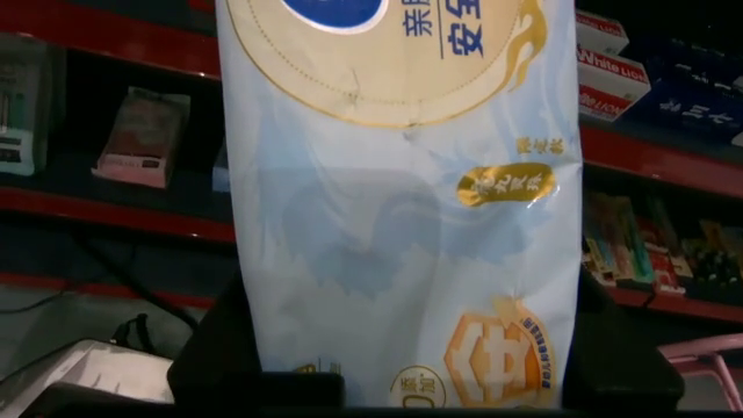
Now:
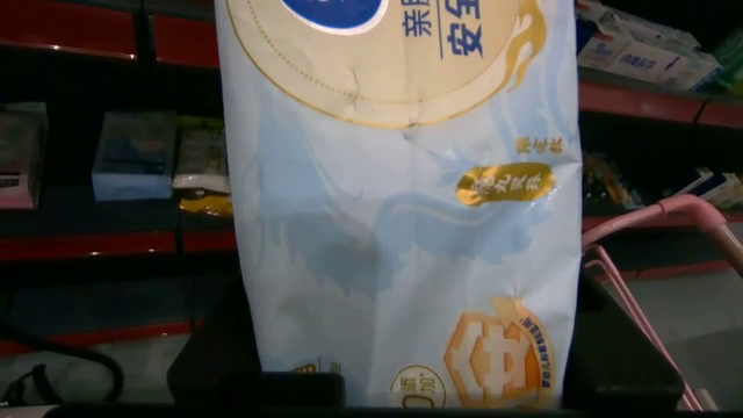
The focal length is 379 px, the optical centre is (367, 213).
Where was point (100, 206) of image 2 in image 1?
[212, 195]
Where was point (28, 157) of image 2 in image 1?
[169, 144]
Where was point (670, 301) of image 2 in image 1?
out of view
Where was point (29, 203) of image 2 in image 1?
[162, 184]
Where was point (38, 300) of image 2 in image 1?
[152, 257]
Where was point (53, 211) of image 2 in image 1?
[178, 194]
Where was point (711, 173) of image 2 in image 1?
out of view
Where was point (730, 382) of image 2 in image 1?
out of view
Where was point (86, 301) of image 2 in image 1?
[187, 267]
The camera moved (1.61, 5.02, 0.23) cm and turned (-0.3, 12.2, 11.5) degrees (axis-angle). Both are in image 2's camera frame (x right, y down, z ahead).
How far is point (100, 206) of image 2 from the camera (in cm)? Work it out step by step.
In image 1: (212, 195)
Lens distortion: small
Without the rotation = (212, 195) rotated by (0.3, -12.2, -11.5) degrees = (107, 235)
Parallax in y = 235 - 206 = 29 px
Pixels from centre = 235 - 213 = 22 px
Depth = (focal length · move down - pixels from centre · move ahead) / parallax = (379 · 5.02 - 22 · 0.23) / 29 = (1902.58 - 5.06) / 29 = 1897.52 / 29 = 65.4 cm
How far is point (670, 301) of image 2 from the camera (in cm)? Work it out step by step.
In image 1: out of view, so can't triangulate
Depth by eye ≈ 159.9 cm
